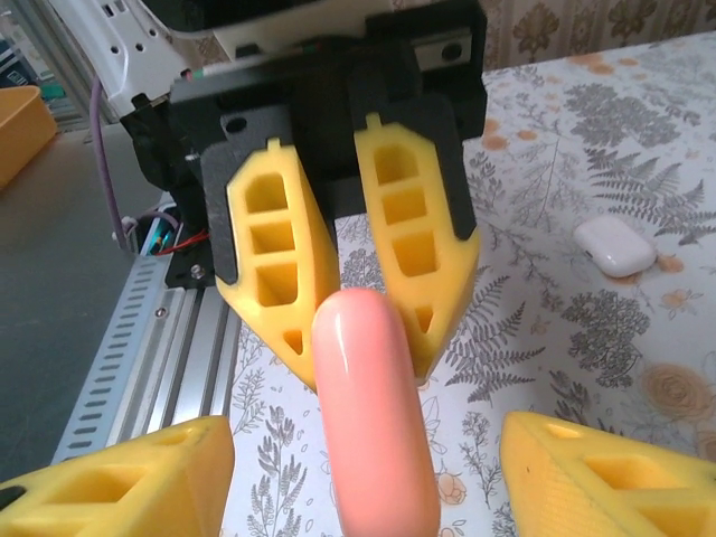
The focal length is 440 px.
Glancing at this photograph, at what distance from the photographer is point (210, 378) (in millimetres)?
348

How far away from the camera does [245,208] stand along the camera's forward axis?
0.366ft

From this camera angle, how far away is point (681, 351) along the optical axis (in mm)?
300

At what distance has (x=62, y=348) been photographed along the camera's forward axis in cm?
39.3

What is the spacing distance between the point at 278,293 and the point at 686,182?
452 millimetres

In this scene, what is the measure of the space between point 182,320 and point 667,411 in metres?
0.377

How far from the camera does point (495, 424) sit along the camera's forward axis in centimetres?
28.7

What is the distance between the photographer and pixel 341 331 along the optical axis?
0.090 metres

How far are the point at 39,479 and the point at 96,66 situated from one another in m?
0.362

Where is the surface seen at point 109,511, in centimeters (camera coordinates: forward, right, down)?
(5.8, -3.4, 3.3)

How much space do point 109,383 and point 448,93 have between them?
357 mm

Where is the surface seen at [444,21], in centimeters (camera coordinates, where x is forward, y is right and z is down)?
(12.6, 2.4, -7.2)

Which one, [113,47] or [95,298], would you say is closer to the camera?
[113,47]

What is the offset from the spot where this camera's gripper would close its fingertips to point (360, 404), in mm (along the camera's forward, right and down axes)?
(-7, -1, -9)

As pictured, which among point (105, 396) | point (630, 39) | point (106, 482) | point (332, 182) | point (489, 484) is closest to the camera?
point (106, 482)

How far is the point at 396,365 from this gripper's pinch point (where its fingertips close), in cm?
1.7

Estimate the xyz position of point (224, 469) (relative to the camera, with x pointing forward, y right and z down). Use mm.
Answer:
(90, -28, 42)

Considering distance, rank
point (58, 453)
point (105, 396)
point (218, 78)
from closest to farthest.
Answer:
point (218, 78) → point (58, 453) → point (105, 396)

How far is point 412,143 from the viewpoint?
4.41 inches

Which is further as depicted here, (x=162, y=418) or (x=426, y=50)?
(x=162, y=418)

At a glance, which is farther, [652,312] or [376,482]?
[652,312]

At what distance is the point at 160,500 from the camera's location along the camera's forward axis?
63mm

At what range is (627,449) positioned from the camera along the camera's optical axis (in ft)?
0.236

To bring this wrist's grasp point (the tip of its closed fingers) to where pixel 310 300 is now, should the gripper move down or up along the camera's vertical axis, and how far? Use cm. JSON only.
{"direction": "up", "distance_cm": 2.8}

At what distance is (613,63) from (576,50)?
0.117 metres

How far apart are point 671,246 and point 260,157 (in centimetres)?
38.0

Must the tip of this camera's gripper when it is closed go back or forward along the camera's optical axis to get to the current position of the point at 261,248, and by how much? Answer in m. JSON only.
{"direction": "forward", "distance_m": 0.021}
